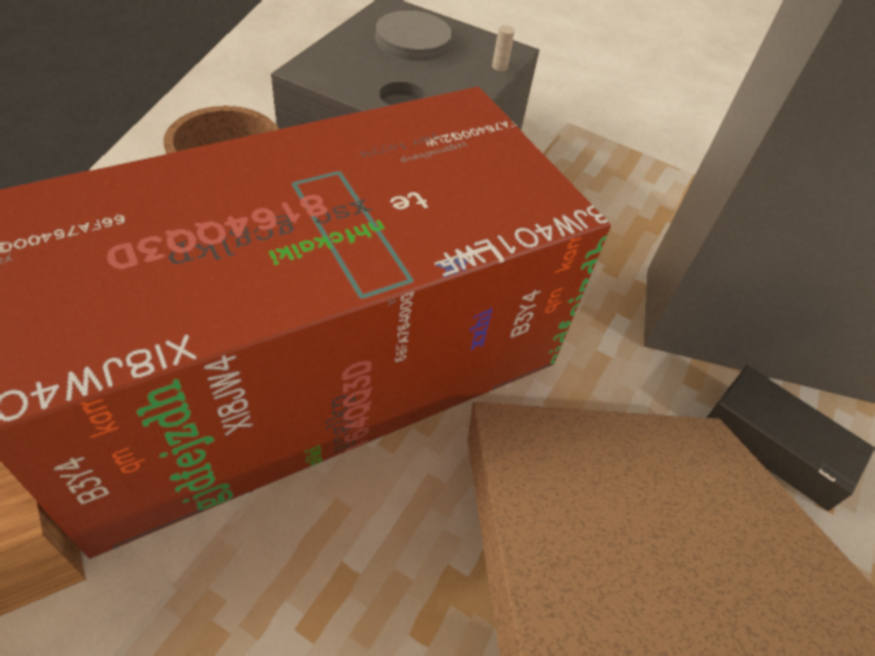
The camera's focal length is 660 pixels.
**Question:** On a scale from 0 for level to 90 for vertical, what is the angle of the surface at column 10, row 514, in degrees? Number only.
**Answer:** 0

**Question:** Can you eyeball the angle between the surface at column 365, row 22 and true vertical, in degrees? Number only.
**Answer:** 90

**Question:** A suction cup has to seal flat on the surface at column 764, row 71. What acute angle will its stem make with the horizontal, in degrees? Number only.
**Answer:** 0

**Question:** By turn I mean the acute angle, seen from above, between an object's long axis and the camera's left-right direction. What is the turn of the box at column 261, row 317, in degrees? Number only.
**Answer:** 29

